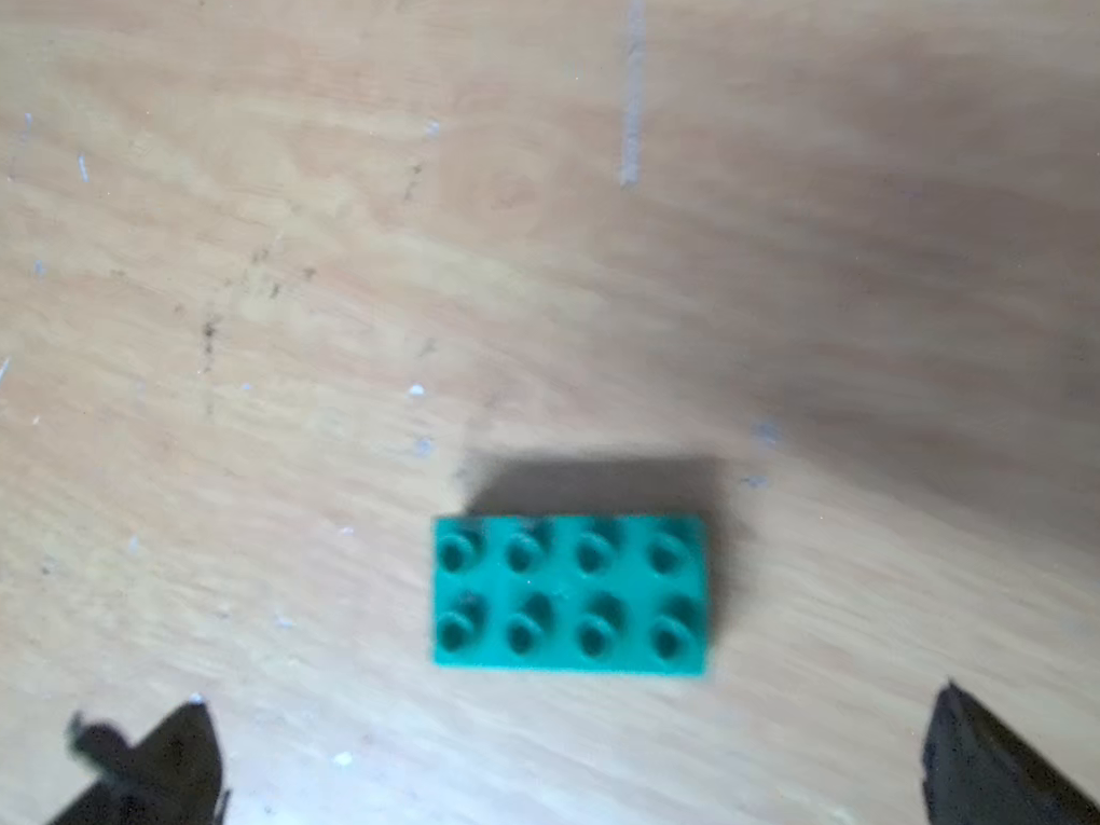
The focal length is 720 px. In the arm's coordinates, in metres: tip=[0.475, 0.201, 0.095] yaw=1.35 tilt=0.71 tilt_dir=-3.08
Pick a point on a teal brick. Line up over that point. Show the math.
Teal brick: pixel (569, 593)
Where the gripper would land: (626, 646)
Gap right in the image ≈ -0.012 m
Gap up in the image ≈ 0.009 m
Image right, in the arm's axes = (cos(yaw), sin(yaw)) = (cos(1.35), sin(1.35)) = (0.219, 0.976)
Image up, in the arm's axes = (-sin(yaw), cos(yaw)) = (-0.976, 0.219)
Move = gap right × image right + gap up × image up = -0.012 × (0.219, 0.976) + 0.009 × (-0.976, 0.219) = (-0.011, -0.010) m
New position = tip + move = (0.475, 0.201) + (-0.011, -0.010) = (0.464, 0.191) m
Length of the move = √((-0.011)² + (-0.010)²) = 0.015 m
Lined up before the move (within 0.02 m)? 0.015 < 0.02, so yes
